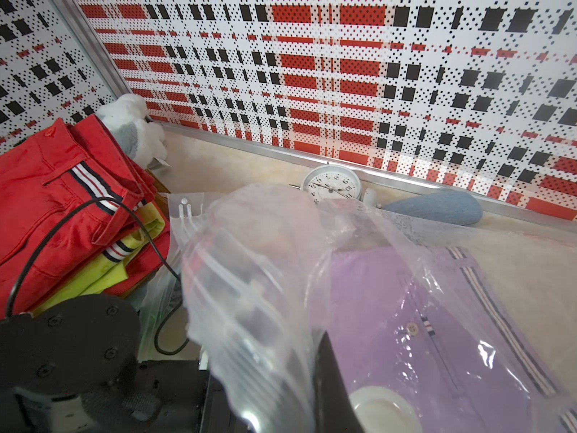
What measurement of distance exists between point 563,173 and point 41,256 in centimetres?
67.9

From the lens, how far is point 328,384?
69 millimetres

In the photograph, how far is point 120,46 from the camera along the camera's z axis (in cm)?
59.9

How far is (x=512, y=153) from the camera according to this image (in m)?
0.37

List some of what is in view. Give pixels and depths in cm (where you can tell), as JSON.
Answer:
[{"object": "white alarm clock", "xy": [331, 184], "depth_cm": 43.0}, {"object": "white valve cap", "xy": [383, 412]}]

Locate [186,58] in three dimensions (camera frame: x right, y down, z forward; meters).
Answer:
(-0.220, -0.320, 0.542)

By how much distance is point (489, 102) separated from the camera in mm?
340

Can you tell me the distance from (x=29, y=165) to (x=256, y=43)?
375 mm

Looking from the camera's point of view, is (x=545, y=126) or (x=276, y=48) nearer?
(x=545, y=126)

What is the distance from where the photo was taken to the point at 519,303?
307mm

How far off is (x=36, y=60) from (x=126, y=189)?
56.4cm

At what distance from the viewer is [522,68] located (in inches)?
11.63

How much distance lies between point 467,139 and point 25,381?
0.55 metres

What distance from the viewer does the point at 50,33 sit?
1.863 feet

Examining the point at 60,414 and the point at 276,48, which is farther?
the point at 276,48

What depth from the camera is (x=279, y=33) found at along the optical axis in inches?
16.31

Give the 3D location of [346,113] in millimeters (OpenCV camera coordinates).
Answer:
(114, -188, 466)

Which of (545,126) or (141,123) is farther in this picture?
(141,123)
